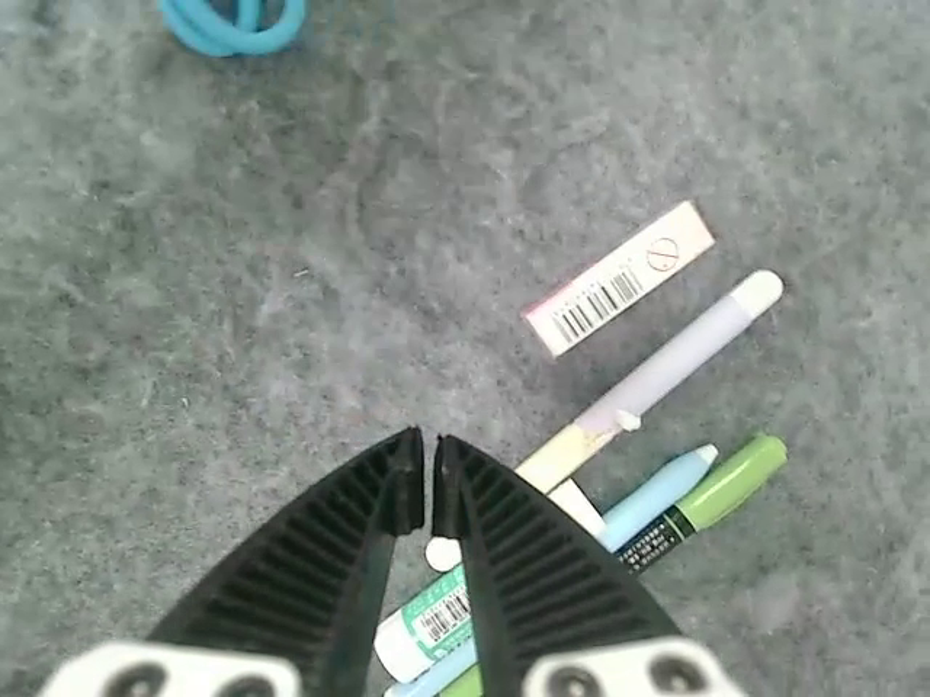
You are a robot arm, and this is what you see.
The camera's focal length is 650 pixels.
Exceeds 4 cm in width: the pink-white barcoded box seen at <621, 279>?
no

What would a ruler say the pink-white barcoded box seen at <621, 279> is, lengthwise?
The length of the pink-white barcoded box seen at <621, 279> is about 5.9 cm.

Could you estimate how far the pink-white barcoded box seen at <621, 279> is from the camera?
The pink-white barcoded box seen at <621, 279> lies at roughly 19.5 cm from the camera.

